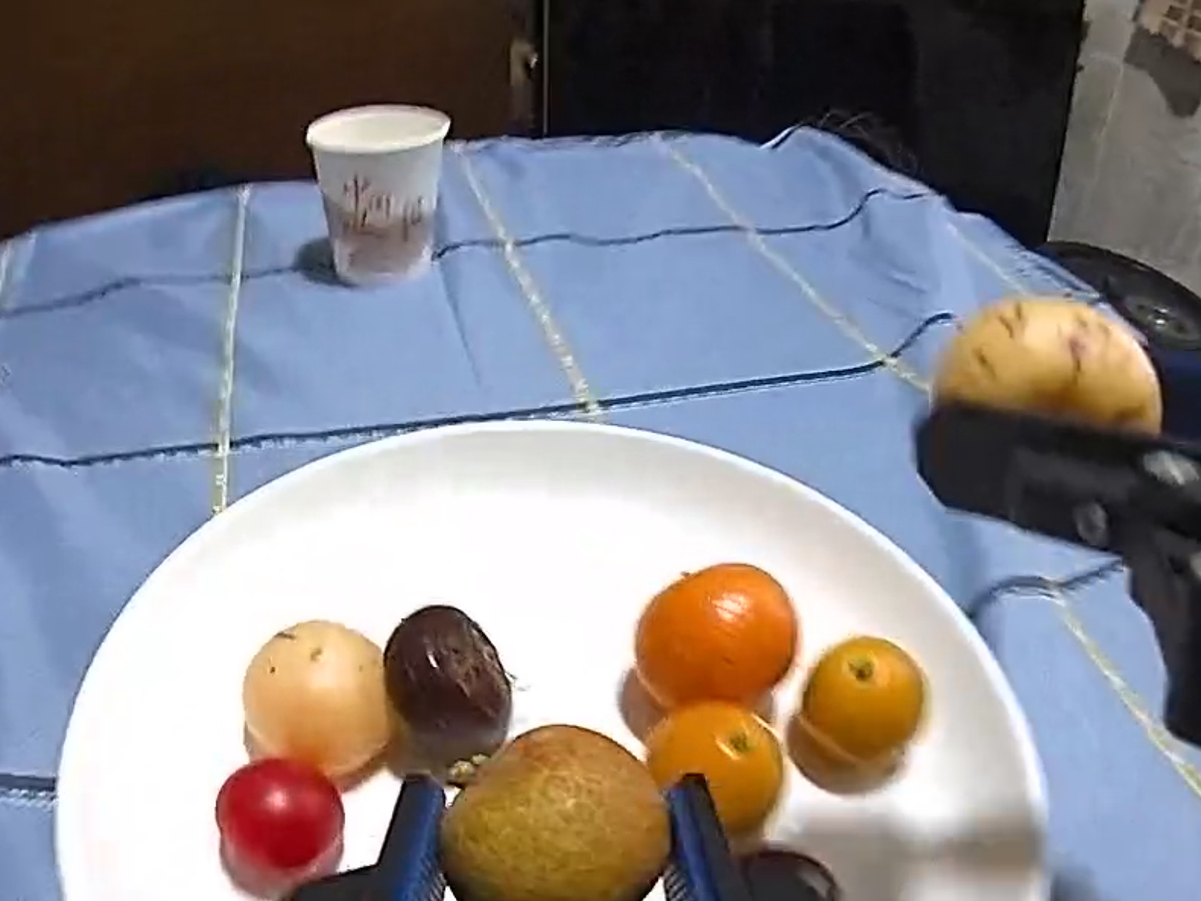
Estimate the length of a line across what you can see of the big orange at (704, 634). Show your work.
True size ≈ 4.3 cm
Opposite edges: (636, 637), (797, 632)
Size in the image = √((797 − 636)² + (637 − 632)²) = 161 px
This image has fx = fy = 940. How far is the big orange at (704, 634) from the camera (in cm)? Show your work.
Depth = focal length × true size ÷ size in the image = 940 × 4.3 ÷ 161 = 25.1 cm
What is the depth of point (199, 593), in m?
0.262
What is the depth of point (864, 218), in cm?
55.6
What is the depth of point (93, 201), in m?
1.092
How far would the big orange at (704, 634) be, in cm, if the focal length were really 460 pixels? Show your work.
Depth = focal length × true size ÷ size in the image = 460 × 4.3 ÷ 161 = 12.3 cm
